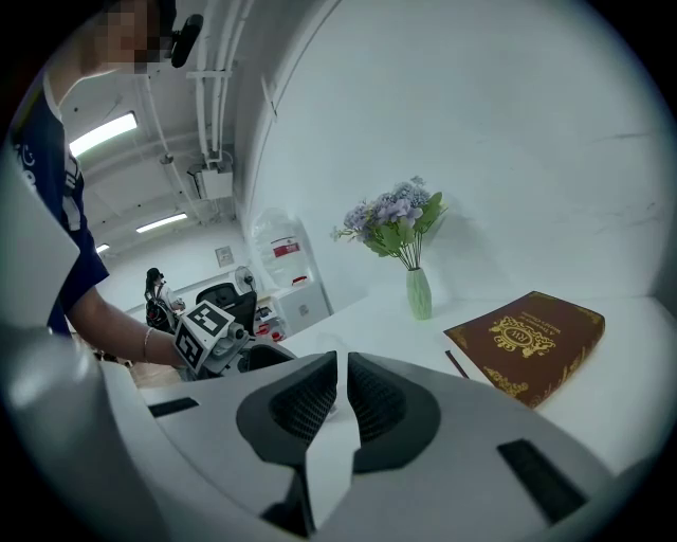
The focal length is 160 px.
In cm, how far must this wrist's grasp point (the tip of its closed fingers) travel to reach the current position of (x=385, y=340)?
28.1

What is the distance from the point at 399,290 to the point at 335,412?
0.455m

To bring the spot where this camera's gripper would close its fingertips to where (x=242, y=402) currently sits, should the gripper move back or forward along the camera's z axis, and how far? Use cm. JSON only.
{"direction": "back", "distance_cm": 6.2}

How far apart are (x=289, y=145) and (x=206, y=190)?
8.956 ft

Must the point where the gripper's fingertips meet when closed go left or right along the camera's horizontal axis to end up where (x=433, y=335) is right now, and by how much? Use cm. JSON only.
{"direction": "right", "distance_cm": 20.3}

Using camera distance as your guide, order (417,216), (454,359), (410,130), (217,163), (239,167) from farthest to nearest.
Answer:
(239,167), (217,163), (410,130), (417,216), (454,359)

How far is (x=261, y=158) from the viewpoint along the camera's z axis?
4.500 feet

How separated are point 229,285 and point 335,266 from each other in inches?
33.23

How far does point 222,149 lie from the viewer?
6.483ft

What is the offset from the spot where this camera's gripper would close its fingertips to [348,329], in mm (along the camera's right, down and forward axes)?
(30, 116, 345)

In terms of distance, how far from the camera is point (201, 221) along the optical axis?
360.5 cm

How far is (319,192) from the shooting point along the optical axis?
2.534ft

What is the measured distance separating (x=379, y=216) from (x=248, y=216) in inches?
131.71

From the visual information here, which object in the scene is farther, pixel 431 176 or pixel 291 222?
pixel 291 222

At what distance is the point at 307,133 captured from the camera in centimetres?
69.4

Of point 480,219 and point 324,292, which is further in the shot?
point 324,292

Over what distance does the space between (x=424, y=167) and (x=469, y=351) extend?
0.437m

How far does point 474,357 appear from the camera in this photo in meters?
0.155

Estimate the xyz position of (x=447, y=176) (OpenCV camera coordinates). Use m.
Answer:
(0.268, -0.239, 0.321)

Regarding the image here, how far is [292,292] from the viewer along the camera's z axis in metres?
0.960

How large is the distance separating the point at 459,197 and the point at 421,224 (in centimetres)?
13.7

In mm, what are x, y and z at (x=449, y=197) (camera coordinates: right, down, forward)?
(274, -189, 338)

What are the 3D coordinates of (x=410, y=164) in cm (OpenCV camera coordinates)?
(20.0, -30.5, 38.4)

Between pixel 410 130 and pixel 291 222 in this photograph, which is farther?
pixel 291 222

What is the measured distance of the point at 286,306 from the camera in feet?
3.044

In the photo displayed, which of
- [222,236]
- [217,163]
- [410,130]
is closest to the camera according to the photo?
[410,130]

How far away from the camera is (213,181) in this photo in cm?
221.5
